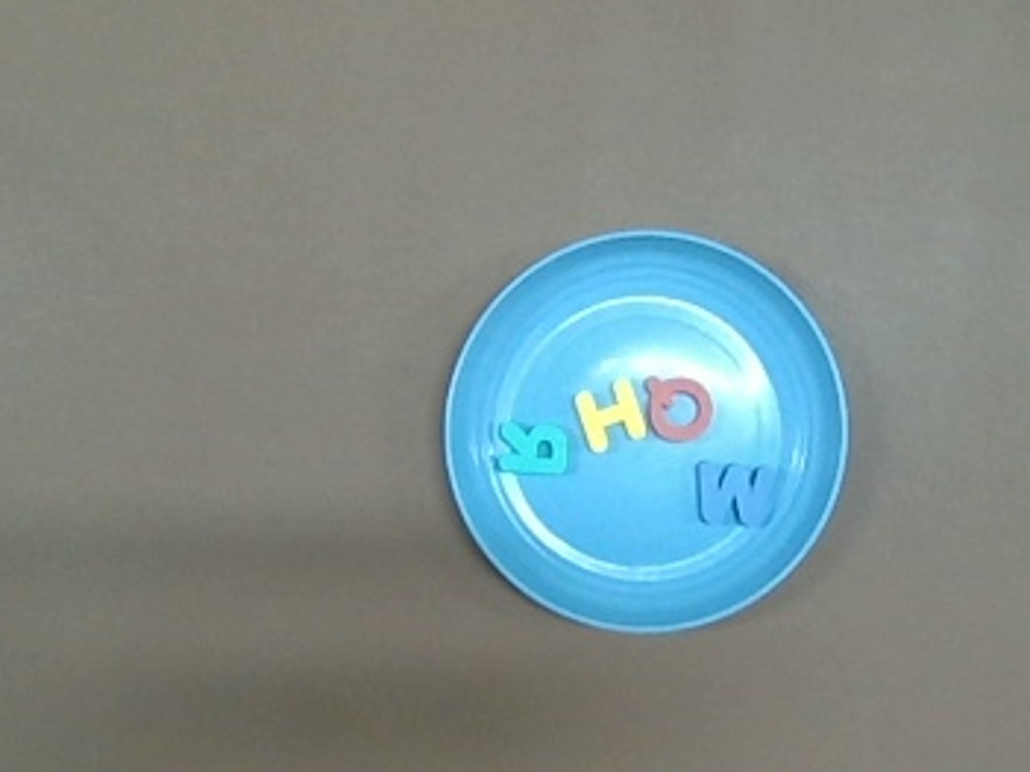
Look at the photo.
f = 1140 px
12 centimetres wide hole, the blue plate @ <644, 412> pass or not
No.
